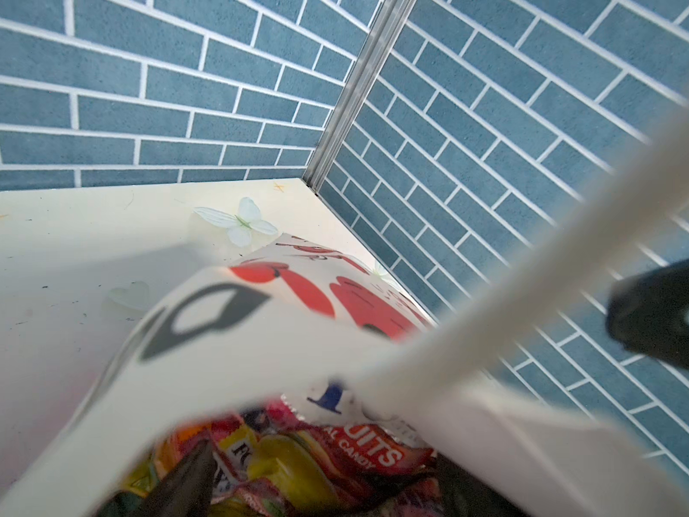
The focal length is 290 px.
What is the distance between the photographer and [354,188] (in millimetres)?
636

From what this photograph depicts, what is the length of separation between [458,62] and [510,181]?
0.190 metres

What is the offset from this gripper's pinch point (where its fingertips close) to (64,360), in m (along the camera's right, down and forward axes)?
(-0.208, 0.014, 0.113)

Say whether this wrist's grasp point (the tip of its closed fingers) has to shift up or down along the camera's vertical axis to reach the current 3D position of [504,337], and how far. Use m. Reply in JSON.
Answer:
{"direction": "up", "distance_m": 0.040}

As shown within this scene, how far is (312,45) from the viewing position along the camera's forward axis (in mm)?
456

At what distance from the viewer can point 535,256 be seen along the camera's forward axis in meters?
0.074

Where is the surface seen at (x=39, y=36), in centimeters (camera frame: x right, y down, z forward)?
(-25.7, -17.5, 24.1)

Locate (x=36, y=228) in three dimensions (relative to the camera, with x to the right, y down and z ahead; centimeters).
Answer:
(-29.3, -2.7, 25.7)

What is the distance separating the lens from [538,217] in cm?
46.7

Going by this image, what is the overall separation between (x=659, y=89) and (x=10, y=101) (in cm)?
67.6

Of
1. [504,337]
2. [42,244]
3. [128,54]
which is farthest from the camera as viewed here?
[128,54]

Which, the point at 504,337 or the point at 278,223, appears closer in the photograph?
the point at 504,337

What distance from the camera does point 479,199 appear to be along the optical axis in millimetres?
506

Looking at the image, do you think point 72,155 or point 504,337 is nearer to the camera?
point 504,337

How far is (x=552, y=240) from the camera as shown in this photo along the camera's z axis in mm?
74

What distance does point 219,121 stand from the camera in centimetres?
41.9

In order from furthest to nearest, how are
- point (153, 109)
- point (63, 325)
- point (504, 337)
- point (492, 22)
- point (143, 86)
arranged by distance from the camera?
1. point (492, 22)
2. point (153, 109)
3. point (143, 86)
4. point (63, 325)
5. point (504, 337)

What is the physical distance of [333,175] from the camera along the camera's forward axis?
663 mm

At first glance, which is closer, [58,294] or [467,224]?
[58,294]

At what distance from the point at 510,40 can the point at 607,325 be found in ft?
1.635

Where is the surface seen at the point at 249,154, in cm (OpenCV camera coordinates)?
(-16.8, -16.6, 50.7)

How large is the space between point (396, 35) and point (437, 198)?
26.5cm

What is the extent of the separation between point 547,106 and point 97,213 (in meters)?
0.583

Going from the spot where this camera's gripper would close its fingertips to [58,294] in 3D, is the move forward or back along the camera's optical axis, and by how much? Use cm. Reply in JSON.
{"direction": "forward", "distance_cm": 14.1}

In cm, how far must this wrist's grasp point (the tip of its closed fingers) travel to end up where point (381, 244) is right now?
55.1

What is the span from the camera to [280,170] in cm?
59.6

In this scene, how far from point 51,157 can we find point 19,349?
0.208 meters
